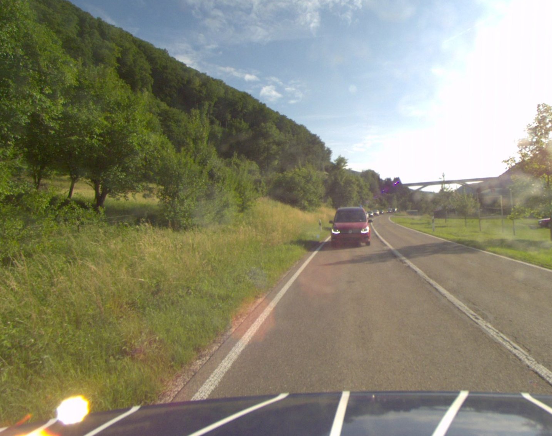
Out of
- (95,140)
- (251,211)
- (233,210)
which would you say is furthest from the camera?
(251,211)

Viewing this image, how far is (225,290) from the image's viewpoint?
23.9ft

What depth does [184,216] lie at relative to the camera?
15.2 metres

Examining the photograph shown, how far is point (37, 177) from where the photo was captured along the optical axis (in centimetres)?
1448

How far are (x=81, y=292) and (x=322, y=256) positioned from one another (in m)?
8.02

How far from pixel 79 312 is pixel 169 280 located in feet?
7.91

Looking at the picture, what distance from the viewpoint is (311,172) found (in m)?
46.0

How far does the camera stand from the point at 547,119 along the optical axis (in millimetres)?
17439

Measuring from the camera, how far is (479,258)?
10147mm

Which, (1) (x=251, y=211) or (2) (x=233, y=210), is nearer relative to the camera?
(2) (x=233, y=210)

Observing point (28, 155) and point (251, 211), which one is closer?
point (28, 155)

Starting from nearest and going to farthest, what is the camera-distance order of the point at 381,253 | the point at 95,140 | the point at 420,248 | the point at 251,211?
the point at 381,253 → the point at 420,248 → the point at 95,140 → the point at 251,211

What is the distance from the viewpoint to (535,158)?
55.4 feet

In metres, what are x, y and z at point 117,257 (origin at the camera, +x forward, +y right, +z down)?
(9.47, -3.67, 0.96)

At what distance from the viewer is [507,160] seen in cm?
1790

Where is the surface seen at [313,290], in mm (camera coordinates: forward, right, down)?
(7455, 853, 1543)

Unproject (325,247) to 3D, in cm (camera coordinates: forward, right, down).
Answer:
(1601, 242, 139)

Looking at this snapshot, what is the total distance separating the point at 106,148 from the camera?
49.7 feet

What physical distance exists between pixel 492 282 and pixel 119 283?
7.53 m

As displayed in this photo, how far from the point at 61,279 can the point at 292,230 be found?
13119mm

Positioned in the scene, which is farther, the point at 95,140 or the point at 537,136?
the point at 537,136

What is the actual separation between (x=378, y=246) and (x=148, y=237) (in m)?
9.26

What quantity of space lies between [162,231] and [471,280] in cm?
1125
